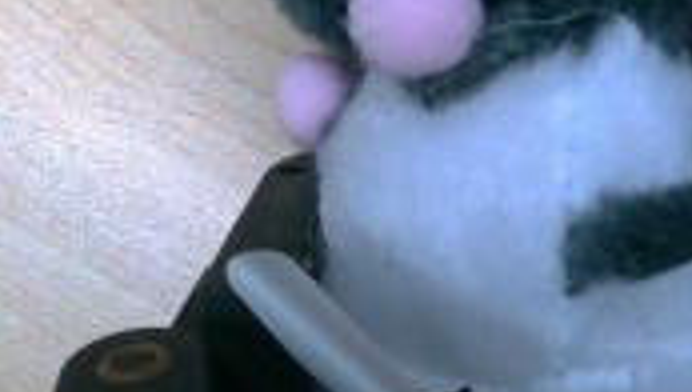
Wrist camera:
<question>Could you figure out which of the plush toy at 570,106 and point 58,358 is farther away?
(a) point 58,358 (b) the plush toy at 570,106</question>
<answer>a</answer>
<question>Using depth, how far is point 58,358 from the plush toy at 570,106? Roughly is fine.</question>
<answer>4 inches</answer>
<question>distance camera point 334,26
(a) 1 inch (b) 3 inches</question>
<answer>b</answer>
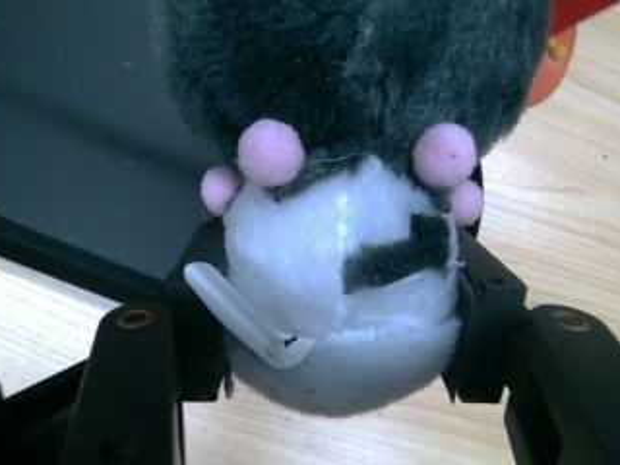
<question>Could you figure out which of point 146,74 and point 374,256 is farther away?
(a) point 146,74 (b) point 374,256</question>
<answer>a</answer>
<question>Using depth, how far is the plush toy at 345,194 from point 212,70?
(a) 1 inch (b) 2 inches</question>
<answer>a</answer>
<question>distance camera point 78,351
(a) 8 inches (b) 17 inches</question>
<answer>a</answer>
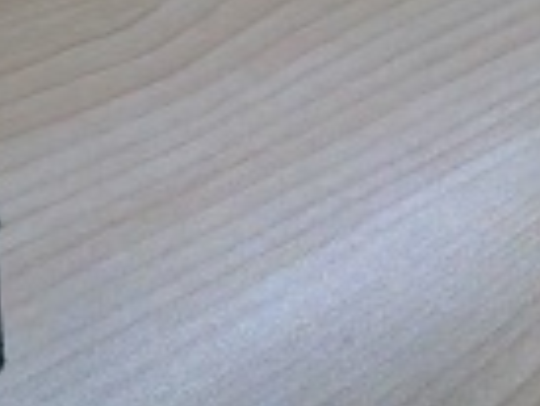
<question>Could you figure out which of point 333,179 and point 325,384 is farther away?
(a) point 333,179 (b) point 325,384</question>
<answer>a</answer>
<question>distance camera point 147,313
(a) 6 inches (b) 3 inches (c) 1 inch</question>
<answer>a</answer>
